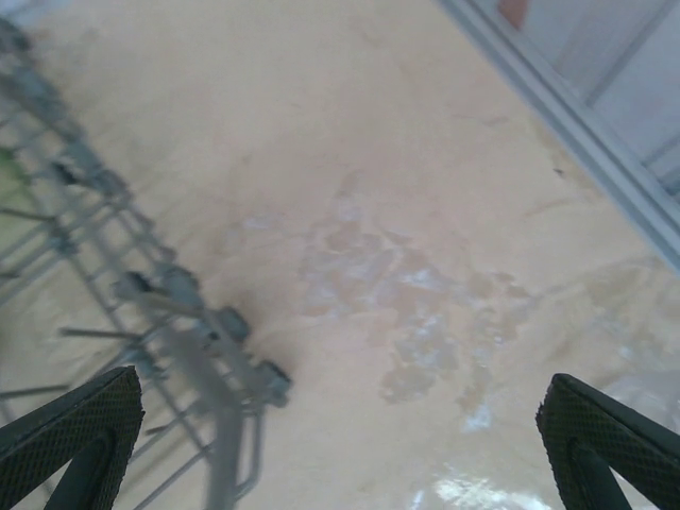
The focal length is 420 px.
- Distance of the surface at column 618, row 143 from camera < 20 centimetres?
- No
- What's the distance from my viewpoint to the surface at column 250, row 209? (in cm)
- 33.1 centimetres
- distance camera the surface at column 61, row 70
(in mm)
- 382 millimetres
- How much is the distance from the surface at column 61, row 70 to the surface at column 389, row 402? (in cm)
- 40.8 centimetres
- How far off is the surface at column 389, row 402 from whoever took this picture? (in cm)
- 28.5 centimetres
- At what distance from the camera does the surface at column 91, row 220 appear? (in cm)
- 33.7 centimetres
